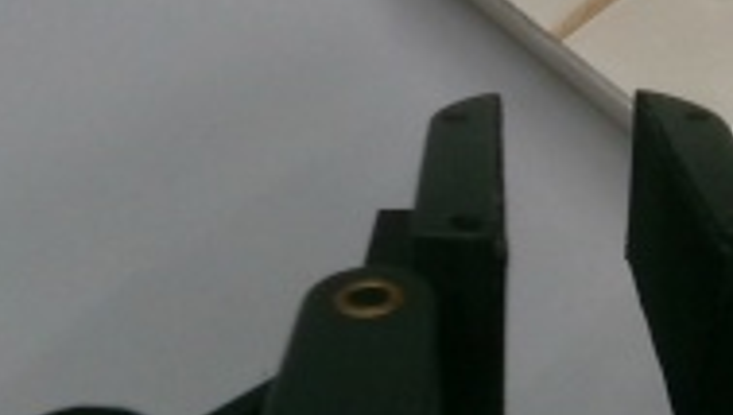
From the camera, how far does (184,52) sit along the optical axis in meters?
0.203

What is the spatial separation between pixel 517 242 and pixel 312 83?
6.1 centimetres

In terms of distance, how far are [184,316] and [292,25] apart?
0.076 m

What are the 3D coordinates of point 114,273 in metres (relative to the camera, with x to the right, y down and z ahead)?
(-0.048, 0.012, 0.174)

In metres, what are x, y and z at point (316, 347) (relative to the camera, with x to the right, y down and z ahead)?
(-0.004, 0.011, 0.067)

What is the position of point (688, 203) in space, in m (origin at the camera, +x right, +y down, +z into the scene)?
(0.031, 0.000, 0.077)

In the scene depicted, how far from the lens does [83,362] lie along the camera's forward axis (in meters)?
0.165

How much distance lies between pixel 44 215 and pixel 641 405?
12.4 cm

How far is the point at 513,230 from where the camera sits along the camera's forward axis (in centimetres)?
17.2

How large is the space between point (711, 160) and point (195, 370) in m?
0.110

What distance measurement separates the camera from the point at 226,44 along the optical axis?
0.203 metres

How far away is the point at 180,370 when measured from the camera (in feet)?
0.535

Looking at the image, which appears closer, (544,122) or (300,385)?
(300,385)

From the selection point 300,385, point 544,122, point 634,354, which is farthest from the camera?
point 544,122

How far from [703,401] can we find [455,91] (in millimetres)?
124

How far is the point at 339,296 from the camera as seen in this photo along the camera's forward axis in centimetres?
7.3

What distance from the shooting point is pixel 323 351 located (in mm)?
67

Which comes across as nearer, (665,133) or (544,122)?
(665,133)

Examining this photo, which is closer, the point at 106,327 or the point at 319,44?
the point at 106,327

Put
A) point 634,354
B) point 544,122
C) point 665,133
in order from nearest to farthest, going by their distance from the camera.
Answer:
point 665,133 → point 634,354 → point 544,122

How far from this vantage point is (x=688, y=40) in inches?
7.57

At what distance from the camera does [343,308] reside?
0.233 ft

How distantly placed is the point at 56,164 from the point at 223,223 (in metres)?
0.040
